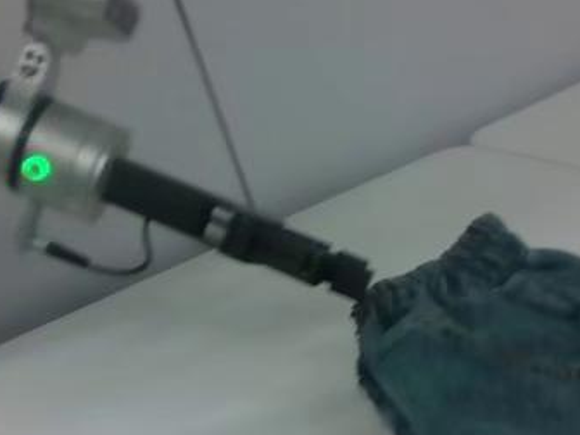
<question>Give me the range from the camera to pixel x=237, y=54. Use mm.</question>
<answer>Approx. 848 mm</answer>
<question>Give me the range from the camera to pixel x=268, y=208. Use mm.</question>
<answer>Approx. 897 mm</answer>
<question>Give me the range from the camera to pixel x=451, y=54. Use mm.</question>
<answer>Approx. 919 mm</answer>
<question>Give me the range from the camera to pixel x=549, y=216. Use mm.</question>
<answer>Approx. 726 mm</answer>
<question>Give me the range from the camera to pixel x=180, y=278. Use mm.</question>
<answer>Approx. 845 mm</answer>
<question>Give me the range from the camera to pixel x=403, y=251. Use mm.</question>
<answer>Approx. 751 mm</answer>
